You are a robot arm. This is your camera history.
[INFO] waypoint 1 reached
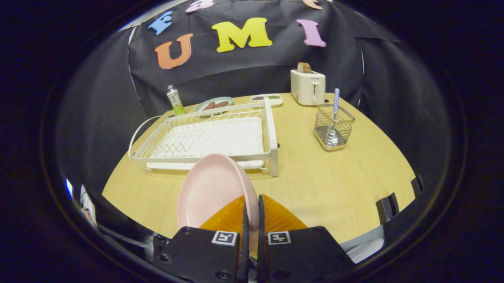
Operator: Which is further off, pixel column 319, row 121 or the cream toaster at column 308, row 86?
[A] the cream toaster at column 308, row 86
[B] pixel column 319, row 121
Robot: A
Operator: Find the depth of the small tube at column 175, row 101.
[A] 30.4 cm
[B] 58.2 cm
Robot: B
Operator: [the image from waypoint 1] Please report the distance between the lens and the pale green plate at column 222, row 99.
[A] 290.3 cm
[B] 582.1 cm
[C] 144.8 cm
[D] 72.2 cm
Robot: D
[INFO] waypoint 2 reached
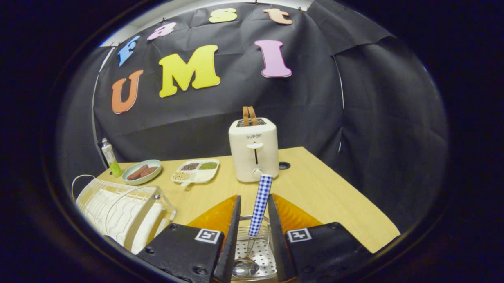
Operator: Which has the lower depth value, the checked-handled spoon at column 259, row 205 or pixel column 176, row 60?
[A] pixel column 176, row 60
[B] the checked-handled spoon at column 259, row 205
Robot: B
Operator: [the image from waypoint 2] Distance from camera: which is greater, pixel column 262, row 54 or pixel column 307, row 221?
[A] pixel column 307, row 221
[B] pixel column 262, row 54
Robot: B
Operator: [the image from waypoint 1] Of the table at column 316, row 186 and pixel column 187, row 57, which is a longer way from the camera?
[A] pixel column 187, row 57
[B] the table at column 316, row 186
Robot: A
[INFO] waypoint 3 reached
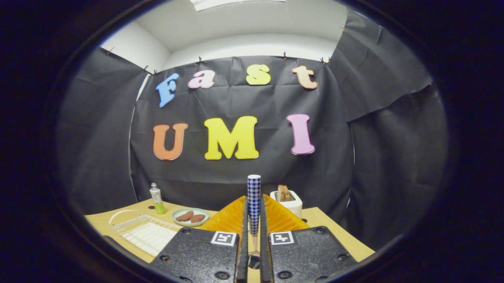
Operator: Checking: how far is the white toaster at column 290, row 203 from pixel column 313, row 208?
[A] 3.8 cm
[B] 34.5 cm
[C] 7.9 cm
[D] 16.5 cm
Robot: B
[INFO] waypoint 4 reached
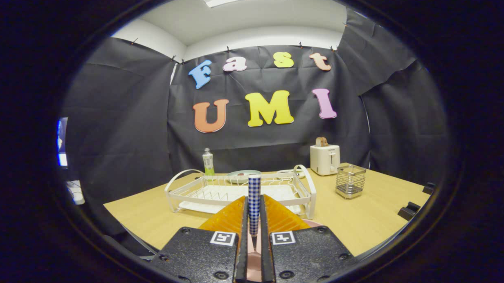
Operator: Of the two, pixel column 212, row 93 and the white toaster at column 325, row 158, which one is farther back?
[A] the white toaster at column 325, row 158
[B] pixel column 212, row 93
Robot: B
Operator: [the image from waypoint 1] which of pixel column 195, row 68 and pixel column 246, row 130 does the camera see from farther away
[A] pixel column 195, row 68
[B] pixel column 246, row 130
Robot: A
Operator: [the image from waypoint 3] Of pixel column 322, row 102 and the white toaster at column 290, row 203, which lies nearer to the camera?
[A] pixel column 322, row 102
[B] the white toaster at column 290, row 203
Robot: B
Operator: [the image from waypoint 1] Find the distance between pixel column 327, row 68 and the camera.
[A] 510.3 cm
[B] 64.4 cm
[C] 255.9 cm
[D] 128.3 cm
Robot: B
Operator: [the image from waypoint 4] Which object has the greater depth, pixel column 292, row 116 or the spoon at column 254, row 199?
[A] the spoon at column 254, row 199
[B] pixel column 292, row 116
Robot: B
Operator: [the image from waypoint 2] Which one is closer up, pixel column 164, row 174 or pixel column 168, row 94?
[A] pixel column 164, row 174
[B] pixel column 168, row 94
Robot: A
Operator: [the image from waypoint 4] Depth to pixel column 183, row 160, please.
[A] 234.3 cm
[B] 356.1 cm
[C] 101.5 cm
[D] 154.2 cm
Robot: C
